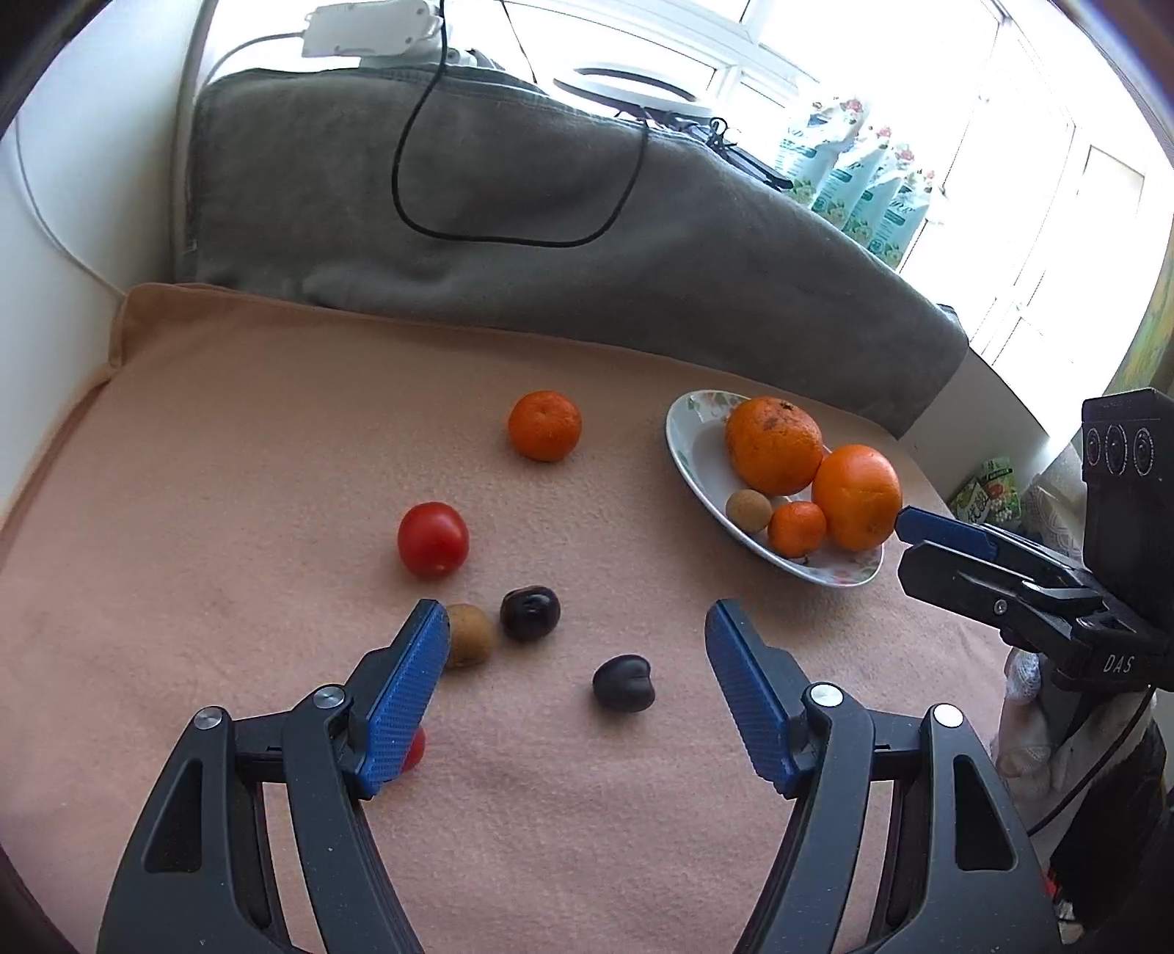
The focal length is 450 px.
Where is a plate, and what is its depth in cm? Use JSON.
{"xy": [695, 422], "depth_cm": 30.2}
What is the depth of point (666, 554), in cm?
23.7
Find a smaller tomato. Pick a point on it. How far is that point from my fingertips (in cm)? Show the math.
Where the fingertips would meet: at (578, 604), depth ≈ 13.1 cm
Smaller tomato: at (434, 534), depth ≈ 17.6 cm
Forward = object depth − fingertip depth = 17.6 − 13.1 = 4.5 cm
Right of the fingertips ≈ -5.8 cm
Down from the fingertips ≈ -1.6 cm
Total distance = √(forward² + right² + down²) = √(4.5² + (-5.8)² + (-1.6)²) = 7.5 cm
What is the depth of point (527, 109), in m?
0.21
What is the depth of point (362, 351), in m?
0.28
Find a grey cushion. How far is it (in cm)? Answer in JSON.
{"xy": [711, 269], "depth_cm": 30.6}
